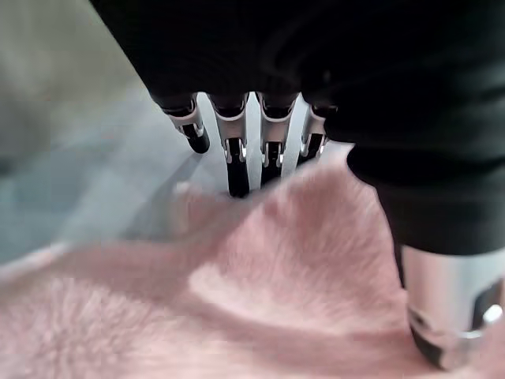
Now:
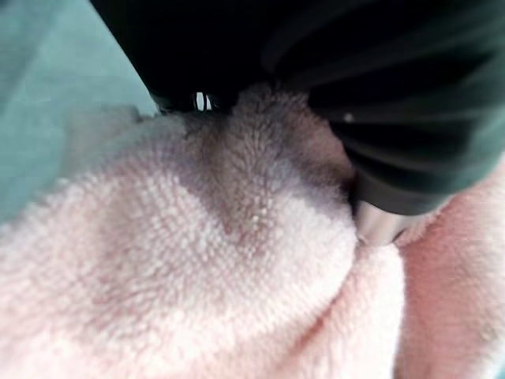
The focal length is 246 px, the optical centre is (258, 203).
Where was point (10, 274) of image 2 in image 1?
out of view
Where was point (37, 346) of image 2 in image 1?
out of view
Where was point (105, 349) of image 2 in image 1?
out of view
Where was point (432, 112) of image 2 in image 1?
on the gripper
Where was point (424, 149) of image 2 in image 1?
on the gripper
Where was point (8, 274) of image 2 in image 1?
out of view
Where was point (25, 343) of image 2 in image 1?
out of view
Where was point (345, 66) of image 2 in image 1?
on the gripper
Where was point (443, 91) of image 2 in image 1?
on the gripper
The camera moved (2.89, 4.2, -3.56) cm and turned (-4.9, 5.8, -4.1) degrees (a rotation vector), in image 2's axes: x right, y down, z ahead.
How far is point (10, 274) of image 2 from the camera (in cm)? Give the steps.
In image 1: out of view, so can't triangulate
Estimated depth ≈ 8.0 cm
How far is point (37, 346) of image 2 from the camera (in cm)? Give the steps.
In image 1: out of view, so can't triangulate
Estimated depth ≈ 7.6 cm
